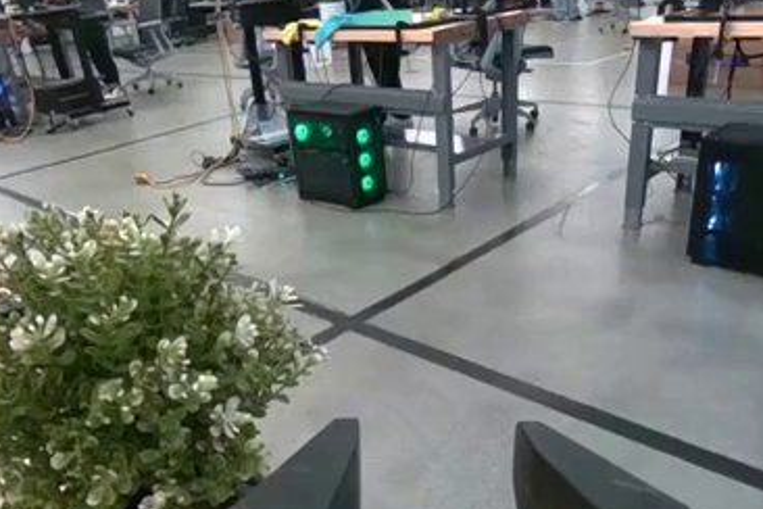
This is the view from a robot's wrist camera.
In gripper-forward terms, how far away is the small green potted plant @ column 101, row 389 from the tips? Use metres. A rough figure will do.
0.15

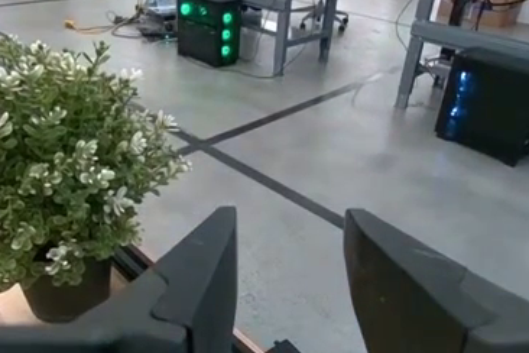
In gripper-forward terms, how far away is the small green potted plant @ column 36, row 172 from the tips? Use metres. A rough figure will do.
0.15

